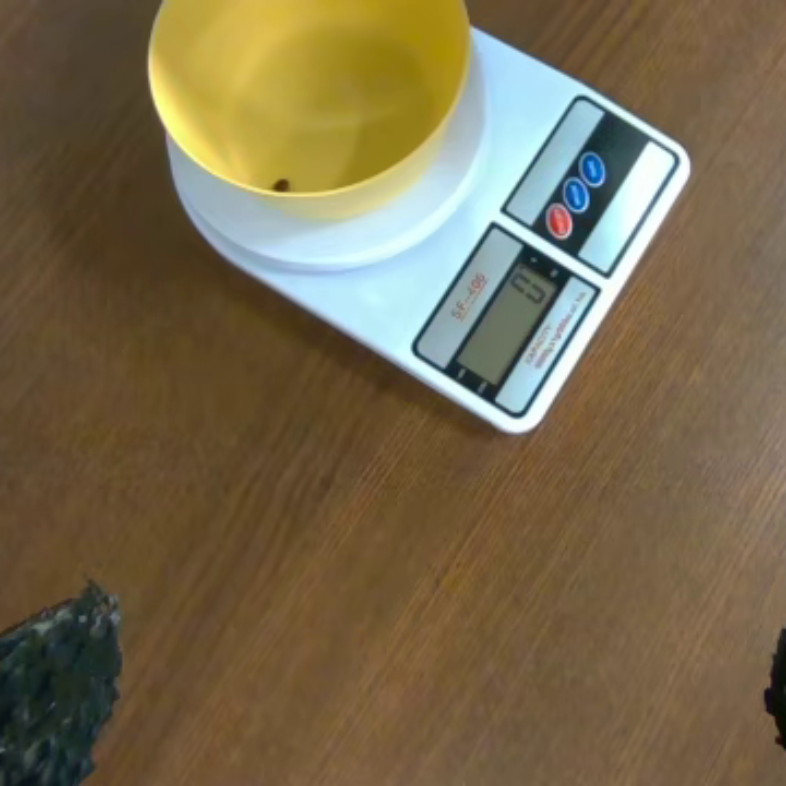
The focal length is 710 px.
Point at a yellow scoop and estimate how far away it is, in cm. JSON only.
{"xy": [304, 86], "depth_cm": 30.4}
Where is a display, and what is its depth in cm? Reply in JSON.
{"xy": [522, 302], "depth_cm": 30.4}
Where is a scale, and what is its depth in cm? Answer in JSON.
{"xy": [468, 280], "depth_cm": 30.4}
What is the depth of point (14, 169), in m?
0.351
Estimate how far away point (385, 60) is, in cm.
30.3
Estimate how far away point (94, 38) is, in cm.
36.4
